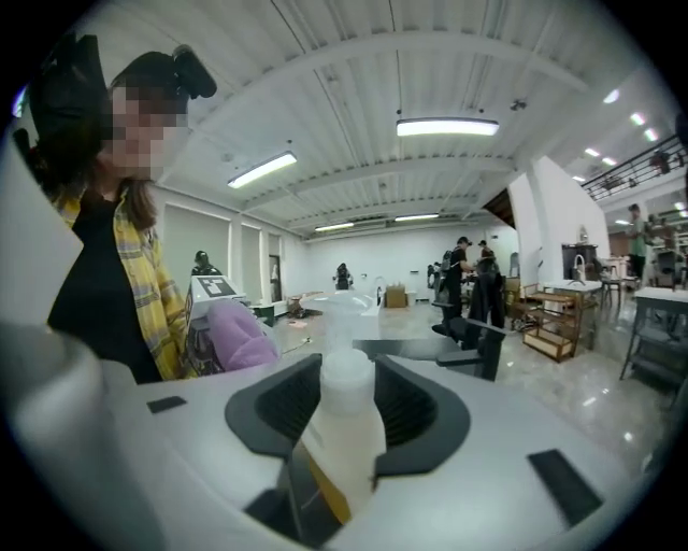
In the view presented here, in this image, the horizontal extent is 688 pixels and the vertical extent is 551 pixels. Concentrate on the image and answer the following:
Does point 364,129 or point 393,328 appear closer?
point 364,129

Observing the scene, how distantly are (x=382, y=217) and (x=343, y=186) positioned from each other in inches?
75.29

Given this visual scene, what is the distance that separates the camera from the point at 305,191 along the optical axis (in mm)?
2870

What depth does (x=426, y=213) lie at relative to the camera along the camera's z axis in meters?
4.00

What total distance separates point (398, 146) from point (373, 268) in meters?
3.60

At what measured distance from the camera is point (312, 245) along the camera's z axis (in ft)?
18.30

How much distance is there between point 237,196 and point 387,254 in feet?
14.26

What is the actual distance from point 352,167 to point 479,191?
125.98 inches

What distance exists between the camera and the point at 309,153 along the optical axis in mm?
2063

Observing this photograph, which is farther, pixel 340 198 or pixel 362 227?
pixel 362 227

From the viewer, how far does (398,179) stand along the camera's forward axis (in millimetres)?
2910

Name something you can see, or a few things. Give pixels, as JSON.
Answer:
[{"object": "translucent white soap dispenser", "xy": [341, 414]}]

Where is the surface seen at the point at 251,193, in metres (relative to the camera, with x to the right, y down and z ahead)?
(-2.049, -1.763, 2.898)

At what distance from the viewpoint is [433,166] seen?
2.21 metres

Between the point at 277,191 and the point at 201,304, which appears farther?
the point at 277,191

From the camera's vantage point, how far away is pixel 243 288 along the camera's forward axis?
3.67 meters

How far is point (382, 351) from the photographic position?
2.103 ft

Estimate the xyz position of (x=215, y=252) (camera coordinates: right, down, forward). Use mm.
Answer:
(-2945, -543, 2992)
